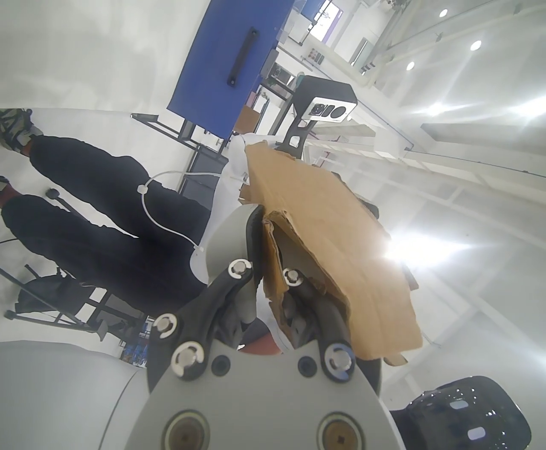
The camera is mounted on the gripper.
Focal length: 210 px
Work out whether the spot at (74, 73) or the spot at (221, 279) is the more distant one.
the spot at (74, 73)
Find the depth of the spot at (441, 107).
13.8 feet
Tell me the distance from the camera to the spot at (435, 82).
13.8 feet
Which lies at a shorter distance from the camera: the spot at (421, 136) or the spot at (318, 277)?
the spot at (318, 277)
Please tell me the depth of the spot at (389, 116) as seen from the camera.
17.0 feet
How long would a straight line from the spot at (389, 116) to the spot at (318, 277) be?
21.9 feet
